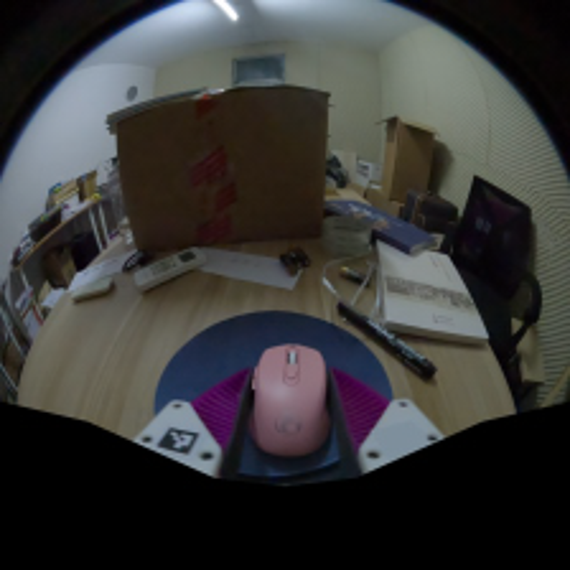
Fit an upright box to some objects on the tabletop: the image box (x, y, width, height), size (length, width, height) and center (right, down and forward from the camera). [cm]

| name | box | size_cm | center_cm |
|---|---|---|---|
| black marker pen | [338, 300, 100, 79] | [14.0, 1.8, 1.6] | [11.2, 6.4, 22.8] |

